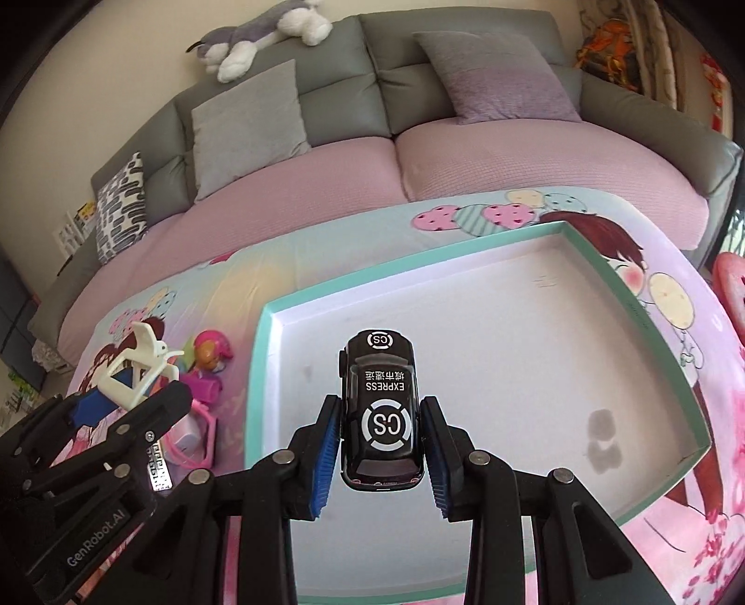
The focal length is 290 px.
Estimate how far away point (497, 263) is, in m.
0.239
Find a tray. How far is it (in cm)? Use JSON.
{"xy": [536, 352], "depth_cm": 18.0}
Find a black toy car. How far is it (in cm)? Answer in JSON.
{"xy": [381, 448], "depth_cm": 9.3}
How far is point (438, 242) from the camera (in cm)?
27.9
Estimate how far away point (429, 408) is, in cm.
10.4
